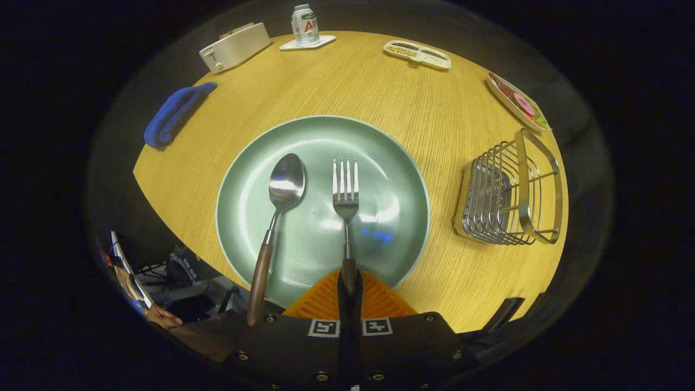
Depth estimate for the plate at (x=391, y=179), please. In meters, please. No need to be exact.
0.17 meters
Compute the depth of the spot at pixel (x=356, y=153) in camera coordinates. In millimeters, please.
181 millimeters
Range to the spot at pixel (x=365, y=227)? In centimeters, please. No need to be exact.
16 centimeters
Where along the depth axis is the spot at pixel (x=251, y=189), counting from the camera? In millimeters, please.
173 millimeters
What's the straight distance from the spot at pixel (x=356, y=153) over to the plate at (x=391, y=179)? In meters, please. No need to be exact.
0.05 meters
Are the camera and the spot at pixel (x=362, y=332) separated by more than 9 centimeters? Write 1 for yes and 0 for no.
0
